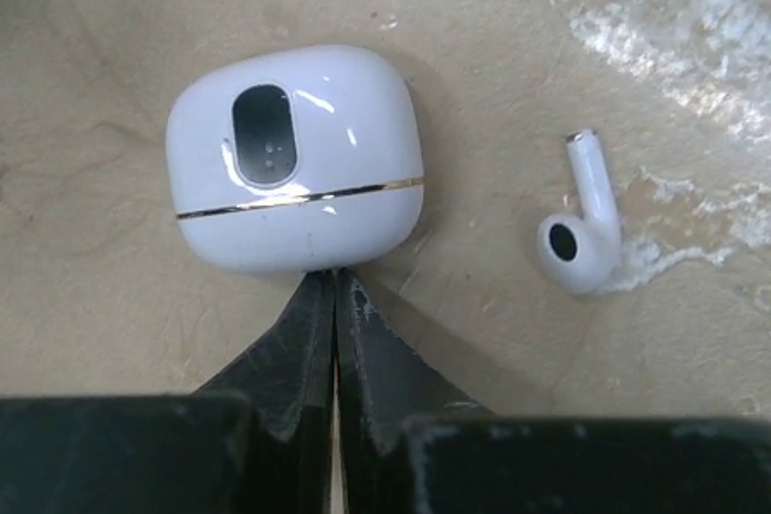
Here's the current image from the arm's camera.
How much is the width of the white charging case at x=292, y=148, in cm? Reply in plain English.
The real-world width of the white charging case at x=292, y=148 is close to 5.0 cm.

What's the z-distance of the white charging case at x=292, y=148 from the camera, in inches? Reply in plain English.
From the viewpoint of this photo, the white charging case at x=292, y=148 is 5.0 in away.

